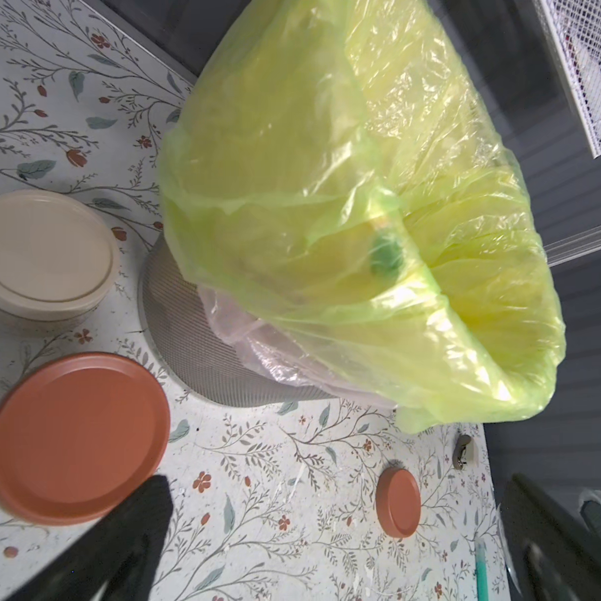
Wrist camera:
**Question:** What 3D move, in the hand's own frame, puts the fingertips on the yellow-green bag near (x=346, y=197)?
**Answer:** right 0.4cm, up 6.6cm, forward 5.1cm

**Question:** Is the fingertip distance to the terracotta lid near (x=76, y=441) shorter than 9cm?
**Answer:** no

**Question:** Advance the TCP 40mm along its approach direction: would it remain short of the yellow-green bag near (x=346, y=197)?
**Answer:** yes

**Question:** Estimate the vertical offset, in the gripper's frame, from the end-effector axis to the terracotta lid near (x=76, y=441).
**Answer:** down 5.0cm

